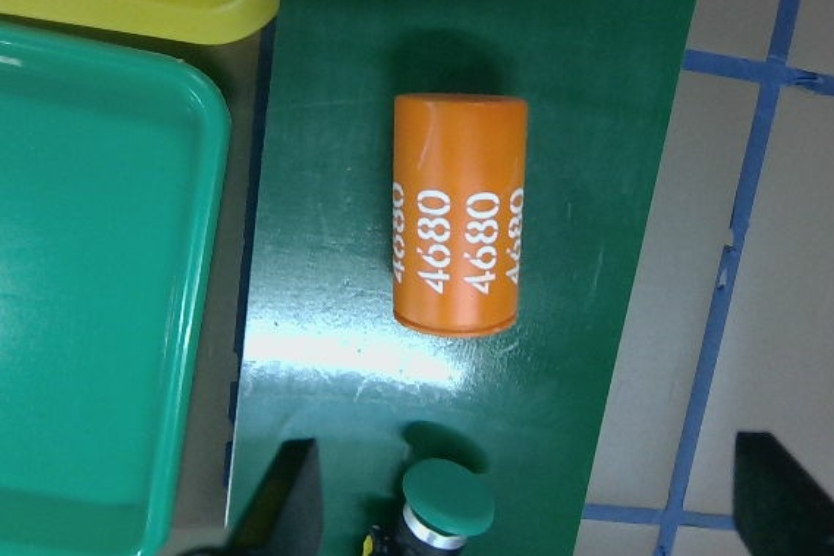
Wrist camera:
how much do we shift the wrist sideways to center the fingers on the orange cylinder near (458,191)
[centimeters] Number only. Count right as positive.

-1.7

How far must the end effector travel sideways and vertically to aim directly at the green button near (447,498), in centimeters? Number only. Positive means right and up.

[-2.3, -6.9]

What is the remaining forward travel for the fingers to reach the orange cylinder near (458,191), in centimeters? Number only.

6.6

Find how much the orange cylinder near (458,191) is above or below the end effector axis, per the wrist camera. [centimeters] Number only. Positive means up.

5.6

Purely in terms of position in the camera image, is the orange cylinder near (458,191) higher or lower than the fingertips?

higher

